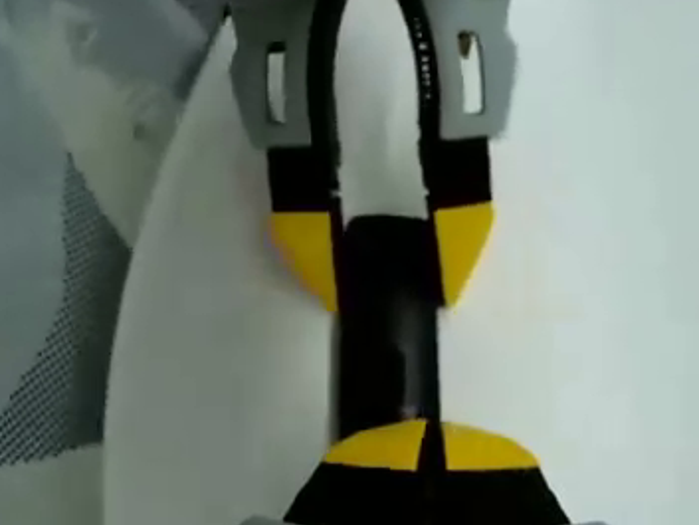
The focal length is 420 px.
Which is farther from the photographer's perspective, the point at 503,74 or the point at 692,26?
the point at 692,26

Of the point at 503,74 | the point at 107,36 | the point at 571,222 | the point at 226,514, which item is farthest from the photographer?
the point at 107,36

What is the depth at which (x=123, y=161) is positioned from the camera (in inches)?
37.49

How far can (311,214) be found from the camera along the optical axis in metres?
0.14

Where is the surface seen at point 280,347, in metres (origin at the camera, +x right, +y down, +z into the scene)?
(-0.029, 0.035, 0.171)

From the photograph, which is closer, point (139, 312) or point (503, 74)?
point (503, 74)

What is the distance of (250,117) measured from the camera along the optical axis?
0.13 meters

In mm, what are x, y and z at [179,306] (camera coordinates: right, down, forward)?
(-79, 21, 182)

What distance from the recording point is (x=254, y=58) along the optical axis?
120 mm

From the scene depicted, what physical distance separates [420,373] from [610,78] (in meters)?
0.21

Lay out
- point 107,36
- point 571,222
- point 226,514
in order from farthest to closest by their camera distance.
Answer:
point 107,36 → point 571,222 → point 226,514

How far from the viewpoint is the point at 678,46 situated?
0.695 ft

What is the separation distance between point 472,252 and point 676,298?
4.40 inches

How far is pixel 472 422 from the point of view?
151mm

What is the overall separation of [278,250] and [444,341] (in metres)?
0.08

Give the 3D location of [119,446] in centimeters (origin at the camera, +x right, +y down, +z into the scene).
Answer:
(-10.9, 8.6, 16.0)

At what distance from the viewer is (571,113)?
0.646 feet

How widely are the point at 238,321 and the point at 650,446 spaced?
186 mm

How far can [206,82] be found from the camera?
23.4cm

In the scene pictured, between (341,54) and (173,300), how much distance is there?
167mm

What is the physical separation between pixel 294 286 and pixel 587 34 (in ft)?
0.82

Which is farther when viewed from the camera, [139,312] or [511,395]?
[139,312]

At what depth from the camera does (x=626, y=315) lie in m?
0.16
